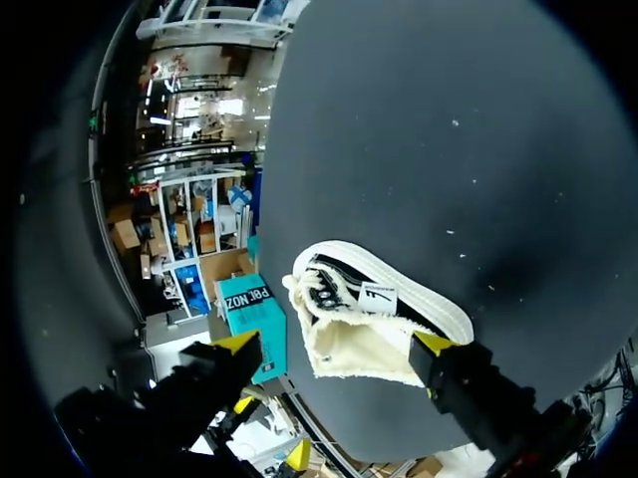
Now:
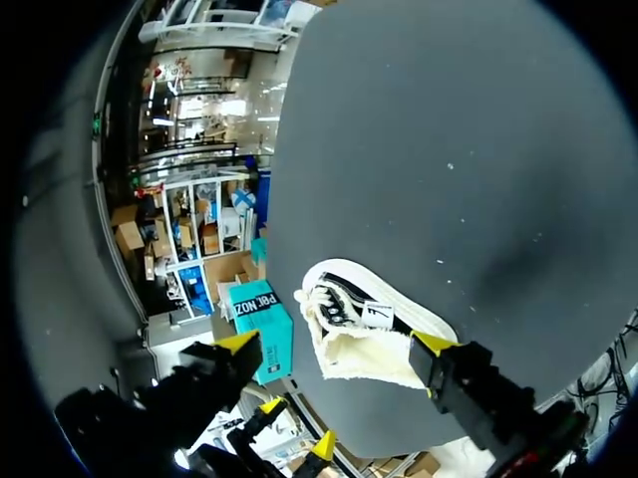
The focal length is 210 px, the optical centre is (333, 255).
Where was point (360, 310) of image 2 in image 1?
[356, 293]
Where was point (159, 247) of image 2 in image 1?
[156, 246]
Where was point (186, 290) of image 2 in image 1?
[183, 289]
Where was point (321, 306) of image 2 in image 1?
[311, 289]
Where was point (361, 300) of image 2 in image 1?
[357, 282]
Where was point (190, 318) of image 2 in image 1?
[187, 317]
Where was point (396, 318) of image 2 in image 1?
[399, 301]
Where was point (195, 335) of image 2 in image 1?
[193, 334]
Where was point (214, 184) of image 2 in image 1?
[210, 181]
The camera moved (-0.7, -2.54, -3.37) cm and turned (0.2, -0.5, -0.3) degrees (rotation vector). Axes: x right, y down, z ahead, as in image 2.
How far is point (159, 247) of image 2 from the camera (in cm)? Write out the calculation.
In image 1: (156, 246)
Lens distortion: too large to triangulate
Depth by eye: about 202.3 cm
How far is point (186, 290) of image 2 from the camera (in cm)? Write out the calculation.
In image 1: (183, 289)
Lens distortion: too large to triangulate
Depth by eye: about 271.0 cm
